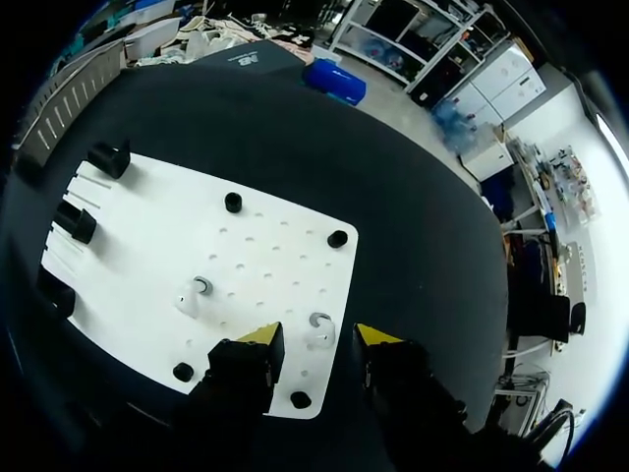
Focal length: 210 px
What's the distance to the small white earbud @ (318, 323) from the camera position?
About 13.4 centimeters
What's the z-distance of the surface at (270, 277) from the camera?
About 13.6 centimeters
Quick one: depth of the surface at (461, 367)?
About 18.7 centimeters
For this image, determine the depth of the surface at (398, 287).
About 17.9 centimeters
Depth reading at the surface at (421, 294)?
About 18.8 centimeters
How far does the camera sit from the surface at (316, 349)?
About 13.3 centimeters
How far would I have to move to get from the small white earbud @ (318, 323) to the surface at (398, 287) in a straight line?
About 8.8 centimeters
